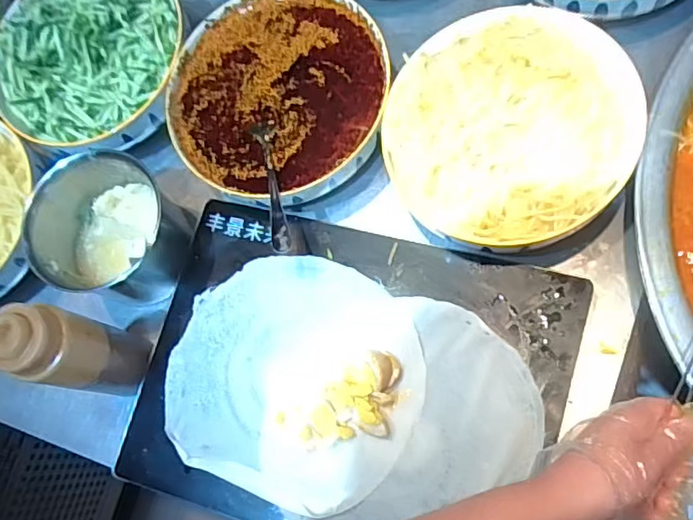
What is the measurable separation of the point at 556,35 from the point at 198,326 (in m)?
0.43

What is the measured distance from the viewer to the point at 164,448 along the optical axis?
0.53 metres

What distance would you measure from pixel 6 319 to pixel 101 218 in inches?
7.72

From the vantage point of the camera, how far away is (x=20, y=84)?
0.63m

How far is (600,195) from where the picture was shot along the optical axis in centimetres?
47.9

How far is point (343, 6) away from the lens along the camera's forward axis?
59.9 cm

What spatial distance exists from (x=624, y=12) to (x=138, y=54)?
48.1 cm

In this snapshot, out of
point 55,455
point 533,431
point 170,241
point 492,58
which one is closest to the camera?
point 533,431

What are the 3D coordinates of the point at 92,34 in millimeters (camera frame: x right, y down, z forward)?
(-259, -225, 624)

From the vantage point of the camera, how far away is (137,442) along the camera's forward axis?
541 millimetres

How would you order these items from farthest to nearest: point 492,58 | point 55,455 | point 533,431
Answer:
1. point 55,455
2. point 492,58
3. point 533,431

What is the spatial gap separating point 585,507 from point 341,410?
23.3 cm

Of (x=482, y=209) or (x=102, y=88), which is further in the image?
(x=102, y=88)

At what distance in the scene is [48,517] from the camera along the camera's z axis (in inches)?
39.84

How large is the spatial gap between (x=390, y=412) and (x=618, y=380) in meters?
0.21

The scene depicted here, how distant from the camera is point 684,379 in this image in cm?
41.1

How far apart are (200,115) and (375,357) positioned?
311mm

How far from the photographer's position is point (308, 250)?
55.9 cm

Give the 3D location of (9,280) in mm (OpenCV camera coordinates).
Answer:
(-353, 26, 604)

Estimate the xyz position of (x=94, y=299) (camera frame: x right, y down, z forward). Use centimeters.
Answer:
(-27.8, 4.7, 63.0)

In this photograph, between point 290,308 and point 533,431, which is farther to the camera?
point 290,308

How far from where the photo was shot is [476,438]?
467mm

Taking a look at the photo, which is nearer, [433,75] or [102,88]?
[433,75]
